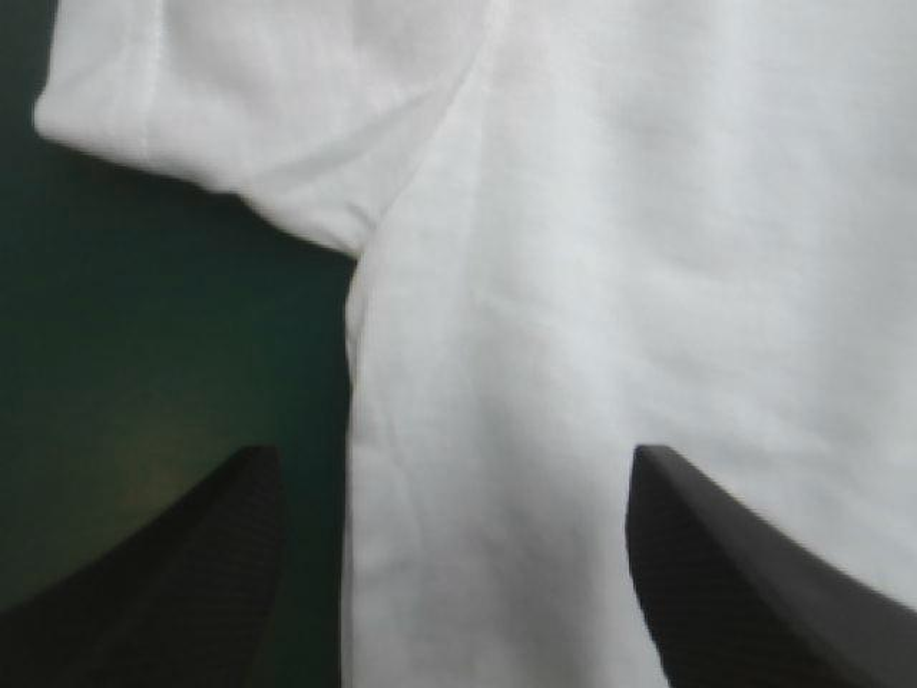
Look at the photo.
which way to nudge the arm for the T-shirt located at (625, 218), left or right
Hmm, right.
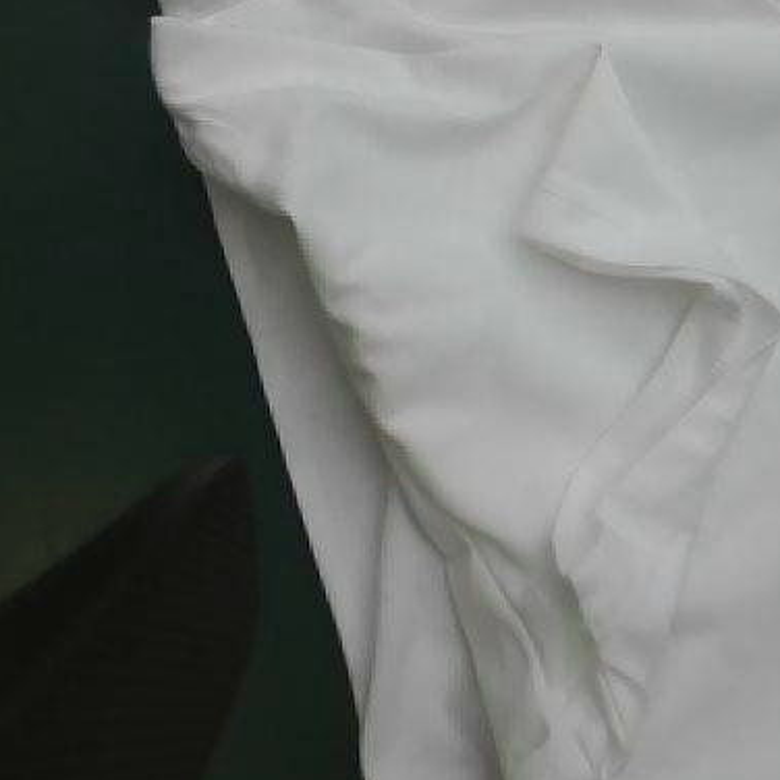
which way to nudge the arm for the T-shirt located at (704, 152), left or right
Hmm, right.
